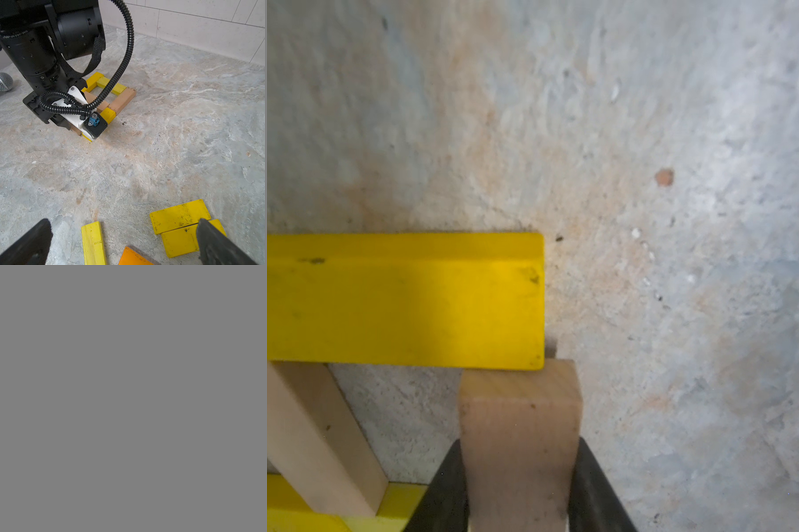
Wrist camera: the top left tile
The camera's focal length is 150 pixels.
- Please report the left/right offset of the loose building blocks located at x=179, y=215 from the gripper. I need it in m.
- Right: 0.092m.
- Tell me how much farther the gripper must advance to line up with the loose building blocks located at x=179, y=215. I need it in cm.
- Around 10.0cm.
